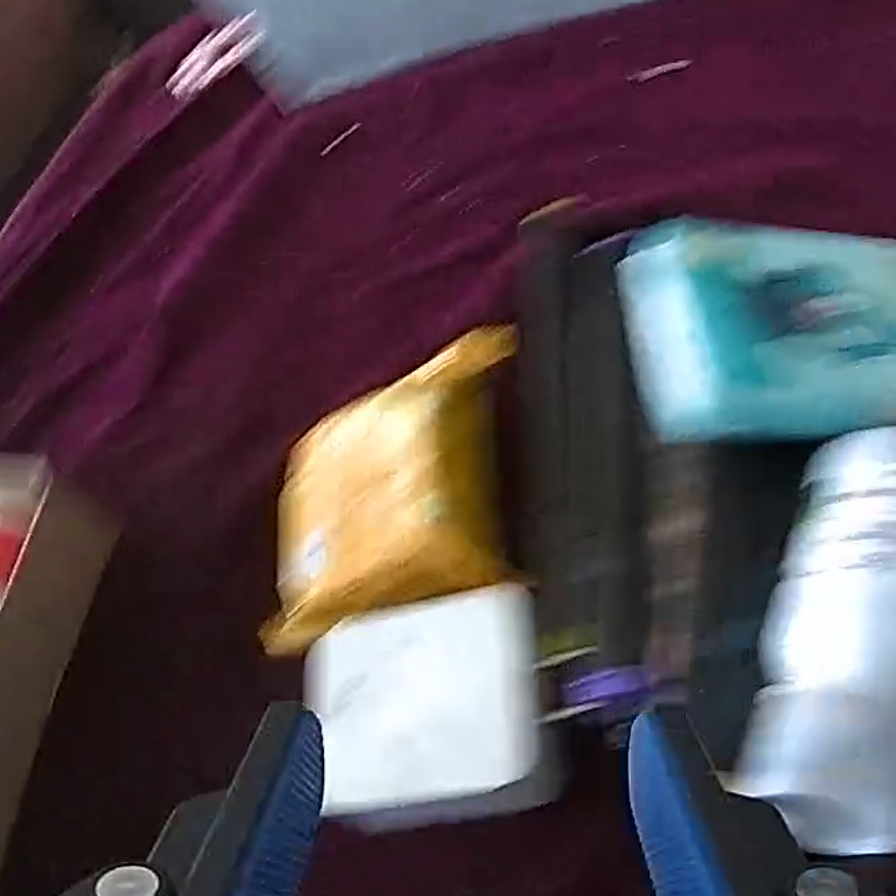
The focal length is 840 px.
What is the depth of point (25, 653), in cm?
25.8
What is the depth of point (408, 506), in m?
0.208
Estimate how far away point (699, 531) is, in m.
0.174
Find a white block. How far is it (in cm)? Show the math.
Location: (437, 722)
Endpoints: (407, 607), (450, 823)
Size in the image = √((450 - 407)² + (823 - 607)²) = 220 px
Actual size ≈ 5.2 cm
Distance from the camera = focal length · actual size / size in the image = 840 · 5.2 / 220 = 19.9 cm
